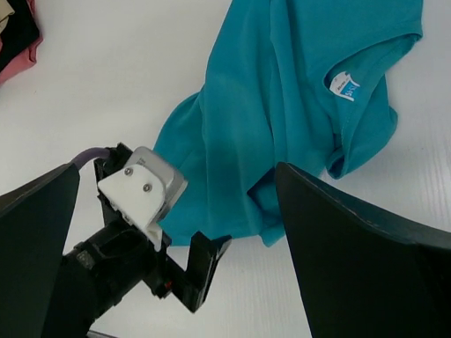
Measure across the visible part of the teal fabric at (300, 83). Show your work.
Actual size ≈ 22.8 cm
Edge pixels: (215, 41), (394, 130)
Size in pixels = sqrt((394 - 215)^2 + (130 - 41)^2) = 200 px
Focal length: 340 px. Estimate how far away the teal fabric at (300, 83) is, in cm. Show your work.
Distance = focal length * actual size / size in pixels = 340 * 22.8 / 200 = 38.8 cm
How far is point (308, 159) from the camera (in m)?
0.37
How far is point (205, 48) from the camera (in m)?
0.49
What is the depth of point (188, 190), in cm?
47.8
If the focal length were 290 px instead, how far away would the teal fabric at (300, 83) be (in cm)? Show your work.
Distance = focal length * actual size / size in pixels = 290 * 22.8 / 200 = 33.1 cm
